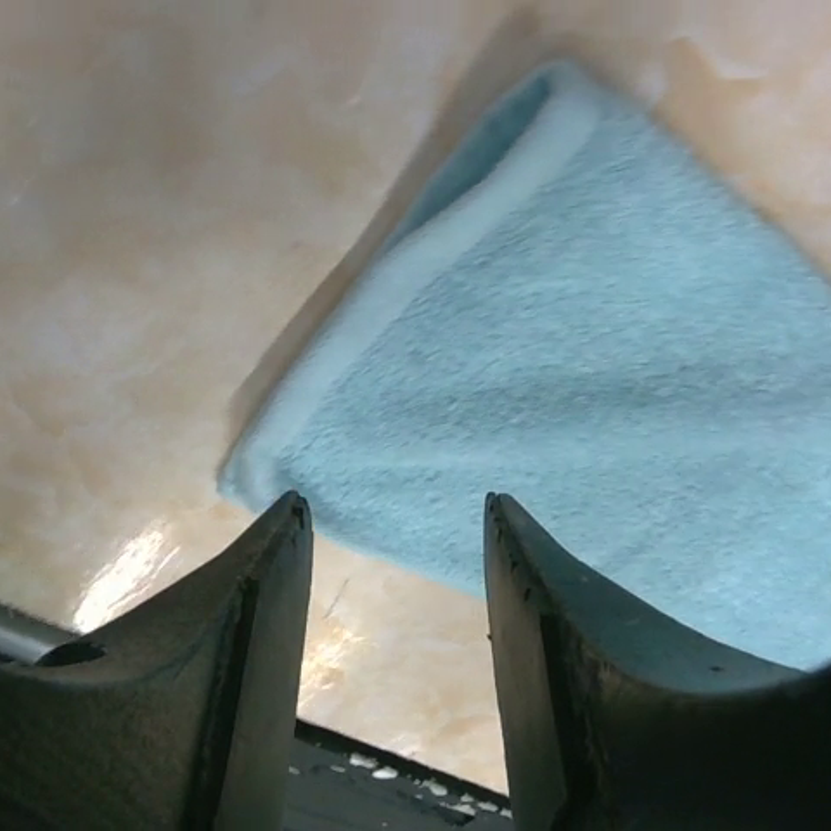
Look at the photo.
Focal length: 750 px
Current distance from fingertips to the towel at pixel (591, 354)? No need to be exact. 10 cm.
